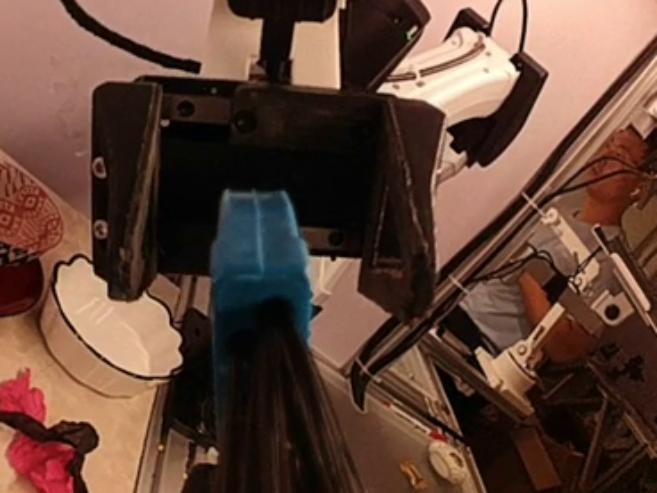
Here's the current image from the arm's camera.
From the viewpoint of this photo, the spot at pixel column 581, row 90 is 77 centimeters away.
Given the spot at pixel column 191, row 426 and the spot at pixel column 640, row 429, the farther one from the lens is the spot at pixel column 640, row 429.
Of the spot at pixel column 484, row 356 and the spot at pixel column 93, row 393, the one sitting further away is the spot at pixel column 484, row 356.
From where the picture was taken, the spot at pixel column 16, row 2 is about 64 centimeters away.
